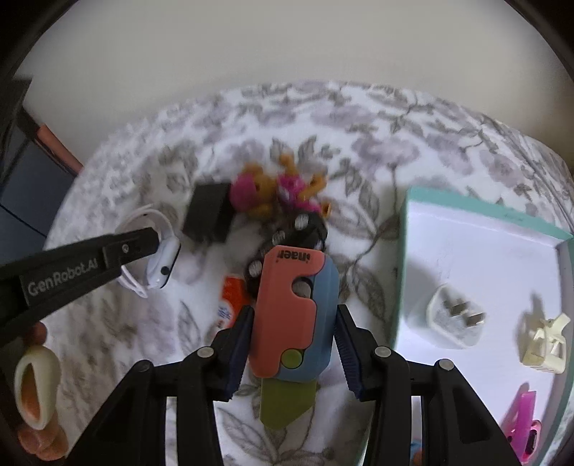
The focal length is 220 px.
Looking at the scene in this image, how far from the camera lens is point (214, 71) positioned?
303 mm

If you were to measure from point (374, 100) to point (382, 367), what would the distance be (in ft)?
1.003

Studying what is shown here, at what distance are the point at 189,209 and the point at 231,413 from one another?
0.181 metres

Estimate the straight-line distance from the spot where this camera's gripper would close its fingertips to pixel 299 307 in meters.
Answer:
0.023

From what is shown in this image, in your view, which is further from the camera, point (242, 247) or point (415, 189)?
point (242, 247)

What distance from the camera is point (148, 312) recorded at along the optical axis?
0.187m

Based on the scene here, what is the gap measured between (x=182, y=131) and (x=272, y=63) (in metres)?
0.195

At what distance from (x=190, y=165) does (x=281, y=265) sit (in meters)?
0.226

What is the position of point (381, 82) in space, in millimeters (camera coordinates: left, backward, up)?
(-140, -246, 264)

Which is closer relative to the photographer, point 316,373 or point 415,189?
point 316,373

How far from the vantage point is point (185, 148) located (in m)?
0.277

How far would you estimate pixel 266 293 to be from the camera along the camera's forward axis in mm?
112

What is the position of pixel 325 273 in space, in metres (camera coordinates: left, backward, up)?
(-0.018, -0.114, -0.011)

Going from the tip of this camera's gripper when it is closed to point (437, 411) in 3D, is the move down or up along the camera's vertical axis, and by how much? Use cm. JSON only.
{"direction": "down", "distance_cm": 1.7}

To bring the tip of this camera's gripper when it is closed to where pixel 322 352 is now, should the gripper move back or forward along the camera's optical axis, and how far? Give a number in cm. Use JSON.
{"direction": "back", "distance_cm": 2.7}

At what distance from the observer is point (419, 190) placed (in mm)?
138

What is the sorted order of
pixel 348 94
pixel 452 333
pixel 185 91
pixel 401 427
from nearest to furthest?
pixel 401 427
pixel 452 333
pixel 348 94
pixel 185 91

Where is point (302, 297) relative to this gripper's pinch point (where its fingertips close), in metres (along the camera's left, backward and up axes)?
(-0.005, 0.019, 0.014)

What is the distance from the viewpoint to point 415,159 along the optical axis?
18.3 centimetres

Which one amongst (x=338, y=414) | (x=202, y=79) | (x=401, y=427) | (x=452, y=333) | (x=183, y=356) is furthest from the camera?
(x=202, y=79)

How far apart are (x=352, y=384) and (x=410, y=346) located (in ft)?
0.266

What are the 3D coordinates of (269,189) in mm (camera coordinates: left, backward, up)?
(18, -173, 51)

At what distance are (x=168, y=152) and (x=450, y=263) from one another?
392mm

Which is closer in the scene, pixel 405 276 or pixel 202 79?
pixel 405 276

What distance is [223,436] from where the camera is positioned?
129 mm

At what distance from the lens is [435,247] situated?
0.148 metres

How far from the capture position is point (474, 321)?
0.087m
